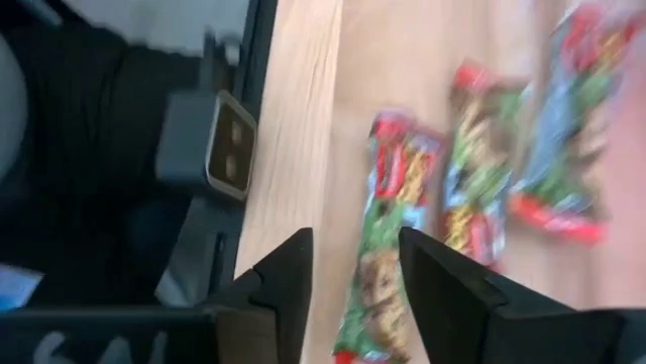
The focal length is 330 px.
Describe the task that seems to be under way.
The gripper seems to be reaching down to pick up a slim, colorful packet.
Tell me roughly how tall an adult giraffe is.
An adult giraffe is roughly 4.5 to 5.5 meters tall.
Which vertical adjustment, up or down in the camera picture, aims the jaws straight at the spot at (227, 147)? Tell me briefly.
Should be up.
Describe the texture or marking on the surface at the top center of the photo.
It is pale with a light wood grain.
How far must the end effector move forward until its tips are level with the spot at (227, 147)? Tell me briefly.
Approximately 2 in.
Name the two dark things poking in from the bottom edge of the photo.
The gripper's jaws
The spot at (227, 147), left of the hand or right of it? Answer in a sentence.
That's left.
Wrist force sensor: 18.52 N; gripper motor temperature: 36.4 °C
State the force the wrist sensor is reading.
18.52 N
